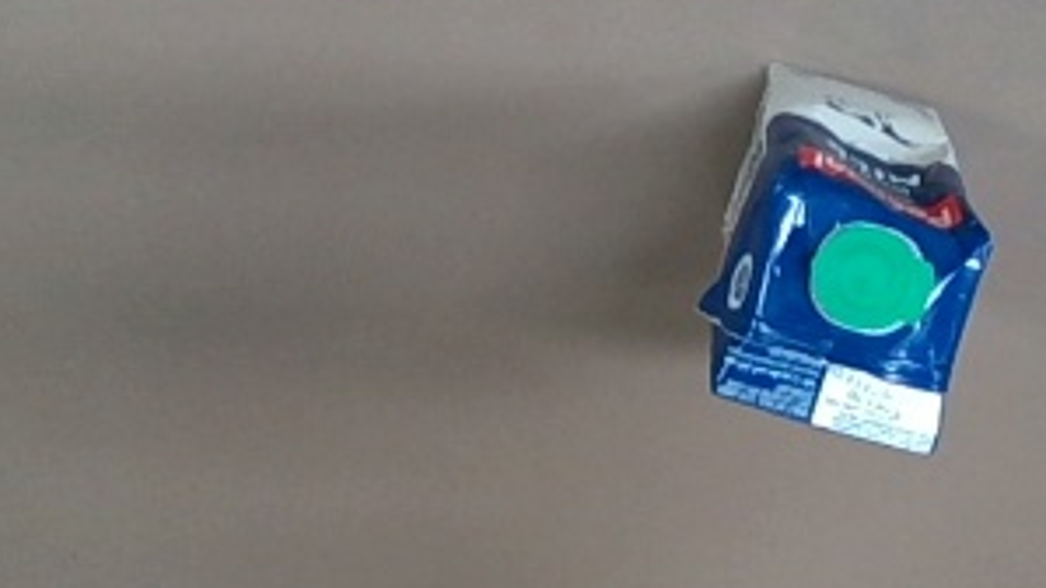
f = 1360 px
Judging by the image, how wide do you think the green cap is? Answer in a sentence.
Edge to edge, the green cap spans 37 millimetres.

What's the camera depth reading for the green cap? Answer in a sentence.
Seen from the camera, the green cap lies at a depth of 398 millimetres.

